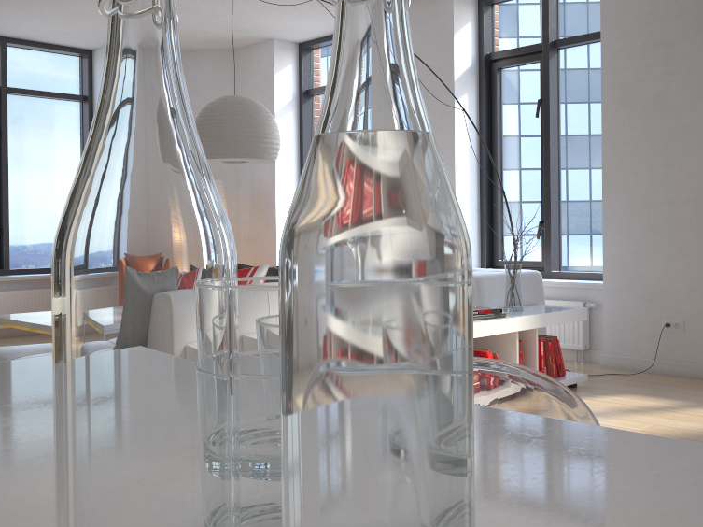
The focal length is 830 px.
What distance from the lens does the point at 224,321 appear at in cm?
28

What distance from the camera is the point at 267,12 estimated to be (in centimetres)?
745

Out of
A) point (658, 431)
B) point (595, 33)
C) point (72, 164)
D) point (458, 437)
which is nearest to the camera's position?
point (458, 437)

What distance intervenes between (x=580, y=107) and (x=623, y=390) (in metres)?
2.45

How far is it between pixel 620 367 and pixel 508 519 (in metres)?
5.85

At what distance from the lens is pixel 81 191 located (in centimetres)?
27

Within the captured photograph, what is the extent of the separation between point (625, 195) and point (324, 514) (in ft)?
19.6

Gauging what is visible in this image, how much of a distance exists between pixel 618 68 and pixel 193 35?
429cm

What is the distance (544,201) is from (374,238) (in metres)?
6.66

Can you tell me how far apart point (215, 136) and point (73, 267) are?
4972 mm

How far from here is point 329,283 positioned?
25 centimetres

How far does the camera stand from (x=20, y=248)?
27.6 feet

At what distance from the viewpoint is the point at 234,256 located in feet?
0.96

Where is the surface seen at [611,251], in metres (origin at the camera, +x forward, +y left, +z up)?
(5.96, -1.85, 0.08)

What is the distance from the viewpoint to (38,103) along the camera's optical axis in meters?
8.52

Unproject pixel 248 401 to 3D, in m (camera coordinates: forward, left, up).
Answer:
(0.34, 0.04, -0.06)

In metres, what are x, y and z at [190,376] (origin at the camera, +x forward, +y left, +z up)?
(0.27, 0.05, -0.04)

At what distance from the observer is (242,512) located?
35 centimetres

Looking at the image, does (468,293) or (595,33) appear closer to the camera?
(468,293)

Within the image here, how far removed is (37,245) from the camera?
337 inches

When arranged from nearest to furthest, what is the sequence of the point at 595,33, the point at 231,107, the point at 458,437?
1. the point at 458,437
2. the point at 231,107
3. the point at 595,33

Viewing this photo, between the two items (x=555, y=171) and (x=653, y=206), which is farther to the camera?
(x=555, y=171)

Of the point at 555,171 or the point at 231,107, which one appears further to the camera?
the point at 555,171
